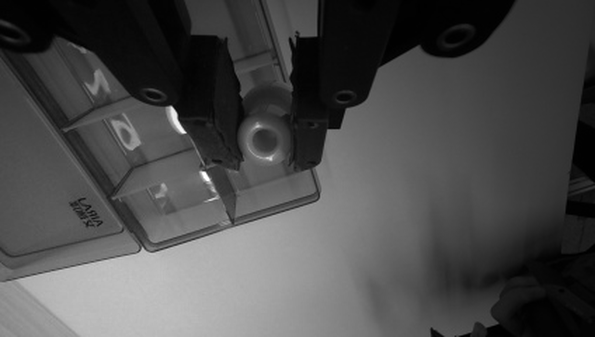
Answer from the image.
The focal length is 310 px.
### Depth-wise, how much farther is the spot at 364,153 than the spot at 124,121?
about 1.6 in

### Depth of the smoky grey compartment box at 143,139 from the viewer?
about 8.7 in

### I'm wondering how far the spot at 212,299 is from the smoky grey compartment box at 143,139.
about 7.0 in

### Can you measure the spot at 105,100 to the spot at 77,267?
about 6.2 in

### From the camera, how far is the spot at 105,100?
about 8.0 in

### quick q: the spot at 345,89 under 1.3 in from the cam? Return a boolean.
false

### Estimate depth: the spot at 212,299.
about 12.1 in

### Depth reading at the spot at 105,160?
about 8.5 in

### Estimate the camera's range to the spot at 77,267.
about 10.4 in

